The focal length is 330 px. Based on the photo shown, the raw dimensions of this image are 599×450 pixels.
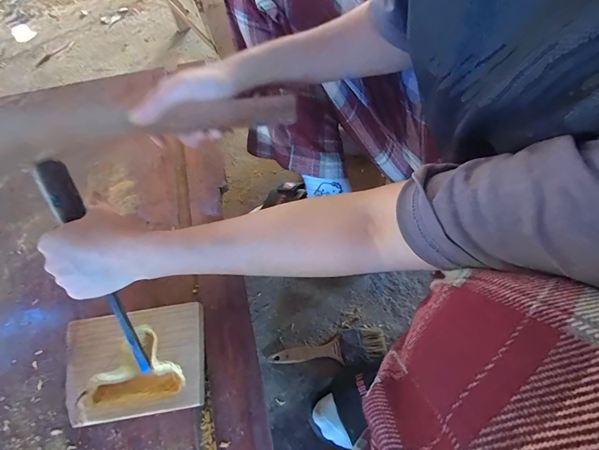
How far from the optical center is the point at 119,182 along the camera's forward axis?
0.484 meters

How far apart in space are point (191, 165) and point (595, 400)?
0.480 m

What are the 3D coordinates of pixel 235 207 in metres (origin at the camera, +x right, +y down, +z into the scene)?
(-0.130, -0.036, 0.673)

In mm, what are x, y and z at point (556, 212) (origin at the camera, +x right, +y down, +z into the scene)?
(114, -5, 146)

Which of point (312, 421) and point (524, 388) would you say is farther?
point (312, 421)

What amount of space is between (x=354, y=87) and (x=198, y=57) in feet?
2.174

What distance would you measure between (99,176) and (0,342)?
0.239m

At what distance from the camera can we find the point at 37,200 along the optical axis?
47.9 cm

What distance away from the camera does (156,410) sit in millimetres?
332

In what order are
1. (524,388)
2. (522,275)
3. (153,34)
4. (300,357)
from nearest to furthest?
(524,388) < (522,275) < (300,357) < (153,34)

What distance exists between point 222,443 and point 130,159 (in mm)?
404

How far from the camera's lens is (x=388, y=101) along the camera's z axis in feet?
1.382

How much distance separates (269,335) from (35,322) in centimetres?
31.4

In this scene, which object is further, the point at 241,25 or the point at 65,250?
the point at 241,25

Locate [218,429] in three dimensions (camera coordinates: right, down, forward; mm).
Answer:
(-84, 211, 340)

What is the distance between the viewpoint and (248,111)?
351 mm

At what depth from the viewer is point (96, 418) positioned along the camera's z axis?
32.7 centimetres

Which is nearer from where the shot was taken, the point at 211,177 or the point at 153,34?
the point at 211,177

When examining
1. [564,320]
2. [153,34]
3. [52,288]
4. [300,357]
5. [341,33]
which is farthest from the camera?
[153,34]

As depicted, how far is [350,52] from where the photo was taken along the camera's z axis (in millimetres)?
357

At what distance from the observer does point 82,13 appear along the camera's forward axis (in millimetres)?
1024

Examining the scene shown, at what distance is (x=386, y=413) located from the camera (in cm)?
12.8

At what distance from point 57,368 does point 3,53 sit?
1.043 meters
